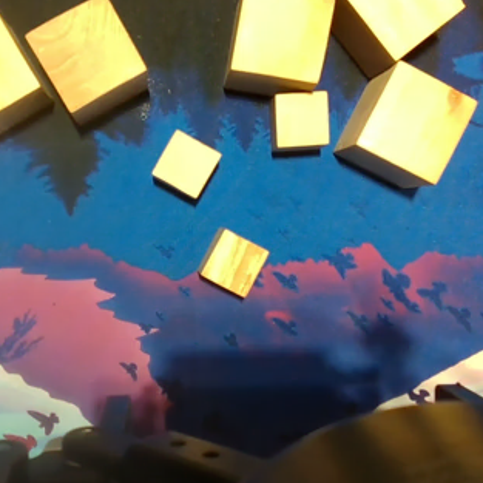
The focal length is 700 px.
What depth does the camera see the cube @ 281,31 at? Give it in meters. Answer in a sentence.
The distance from the camera to the cube @ 281,31 is 0.374 m.
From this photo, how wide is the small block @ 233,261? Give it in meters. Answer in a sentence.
To grasp the small block @ 233,261, the gripper must open about 0.031 m.
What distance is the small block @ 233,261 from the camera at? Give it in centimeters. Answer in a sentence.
The camera sees the small block @ 233,261 at a depth of 39.7 cm.
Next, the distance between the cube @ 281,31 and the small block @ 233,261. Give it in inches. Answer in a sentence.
The real-world distance between the cube @ 281,31 and the small block @ 233,261 is approximately 5.0 in.
